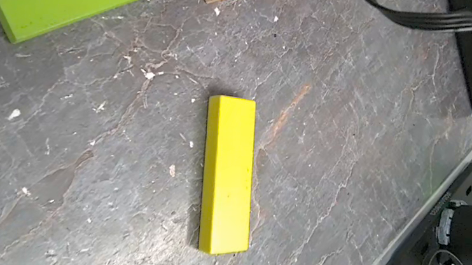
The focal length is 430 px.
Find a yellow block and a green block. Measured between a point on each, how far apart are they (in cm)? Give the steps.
Yellow block: at (233, 112), depth: about 26.8 cm
Green block: at (42, 0), depth: about 20.1 cm
Difference in the image plane: about 10.0 cm
Depth difference = 26.8 - 20.1 = 6.7 cm
Distance = sqrt(difference in the image plane^2 + depth difference^2) = sqrt(10.0^2 + 6.7^2) = 12.0 cm
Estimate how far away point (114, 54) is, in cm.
23.4
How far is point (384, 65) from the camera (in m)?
0.407
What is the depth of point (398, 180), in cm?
40.8
